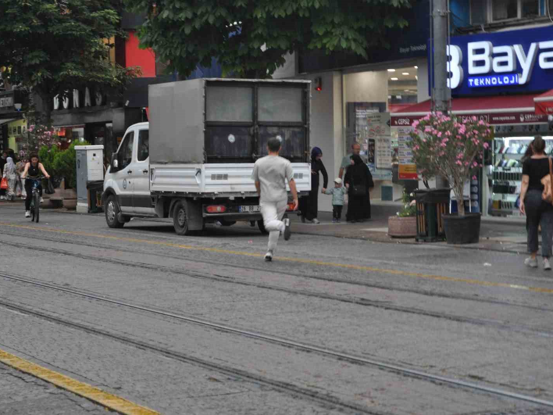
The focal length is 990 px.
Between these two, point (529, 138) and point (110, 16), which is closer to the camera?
point (529, 138)

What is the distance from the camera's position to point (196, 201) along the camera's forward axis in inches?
762

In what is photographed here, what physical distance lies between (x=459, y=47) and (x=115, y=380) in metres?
16.5

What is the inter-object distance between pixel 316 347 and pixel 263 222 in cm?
1235

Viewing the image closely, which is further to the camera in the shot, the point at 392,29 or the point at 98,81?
the point at 98,81

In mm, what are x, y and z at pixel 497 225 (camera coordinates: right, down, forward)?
(4532, 372, 20299)

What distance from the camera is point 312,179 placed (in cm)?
2299

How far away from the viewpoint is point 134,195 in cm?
2110

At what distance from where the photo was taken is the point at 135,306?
1006 cm

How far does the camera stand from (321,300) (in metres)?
10.3

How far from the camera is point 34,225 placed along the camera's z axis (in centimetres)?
2360

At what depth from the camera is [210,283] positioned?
11888 mm

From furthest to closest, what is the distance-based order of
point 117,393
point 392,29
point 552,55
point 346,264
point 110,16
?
point 110,16, point 392,29, point 552,55, point 346,264, point 117,393

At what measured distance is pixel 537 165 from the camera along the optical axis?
496 inches

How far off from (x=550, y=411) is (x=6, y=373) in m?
3.66

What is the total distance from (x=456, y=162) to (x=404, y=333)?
877cm

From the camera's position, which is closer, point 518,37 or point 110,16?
point 518,37

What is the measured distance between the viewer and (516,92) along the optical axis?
2050 centimetres

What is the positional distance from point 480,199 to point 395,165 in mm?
3170

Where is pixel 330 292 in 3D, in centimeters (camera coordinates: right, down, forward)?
(59, 93, 1081)

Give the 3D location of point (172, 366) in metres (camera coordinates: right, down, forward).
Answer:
(-0.75, 1.14, 7.09)

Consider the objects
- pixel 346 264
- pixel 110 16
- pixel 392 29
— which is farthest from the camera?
pixel 110 16

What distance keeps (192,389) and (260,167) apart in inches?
314
